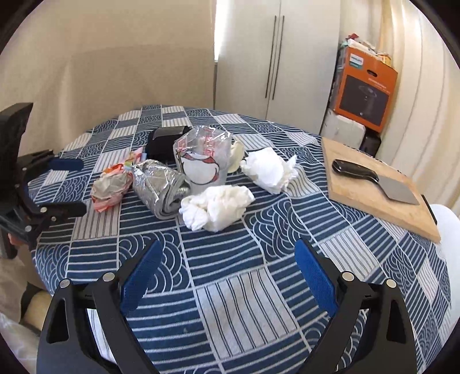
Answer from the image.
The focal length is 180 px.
| the crumpled white tissue grip opening | 45 millimeters |
| depth of the cup | 185 millimeters |
| d(the crumpled white tissue at pixel (215, 207), the foil bag at pixel (161, 187)) | 58 millimeters |
